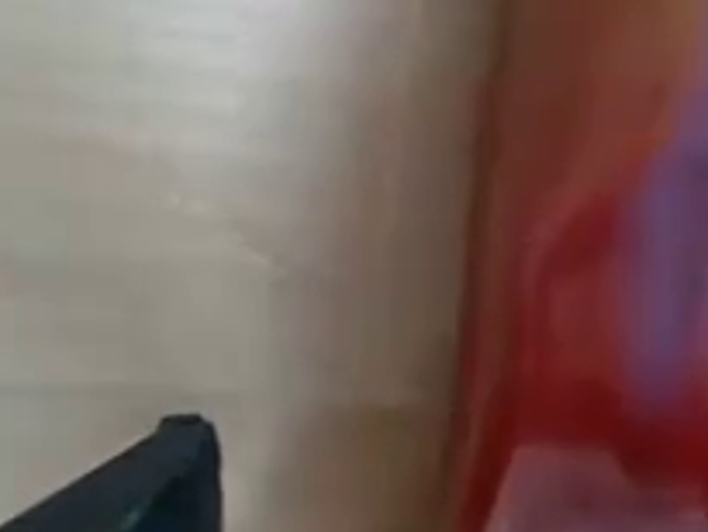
what is distance of the point at (423, 329) to the camera
a) 12 cm
b) 23 cm
Answer:
a) 12 cm
what is distance of the point at (205, 302) to the camera
a) 23 cm
b) 11 cm
c) 5 cm
d) 3 cm
Answer:
b) 11 cm
what is distance of the point at (274, 1) to the camera
a) 4 cm
b) 11 cm
c) 17 cm
d) 7 cm
Answer:
b) 11 cm
what is distance of the point at (609, 267) to the camera
a) 5 cm
b) 9 cm
Answer:
b) 9 cm
what is distance of the point at (46, 119) to the camera
a) 20 cm
b) 10 cm
Answer:
b) 10 cm
